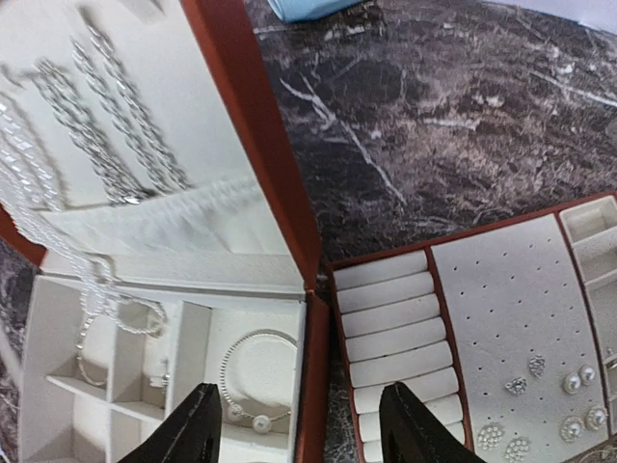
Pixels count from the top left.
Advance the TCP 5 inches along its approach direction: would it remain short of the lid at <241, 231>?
No
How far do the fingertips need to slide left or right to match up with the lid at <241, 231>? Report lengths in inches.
left by 1.1
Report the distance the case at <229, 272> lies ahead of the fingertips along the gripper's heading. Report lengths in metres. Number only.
0.079
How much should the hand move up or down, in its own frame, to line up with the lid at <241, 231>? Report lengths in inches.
up by 0.9
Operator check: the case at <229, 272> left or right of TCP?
left
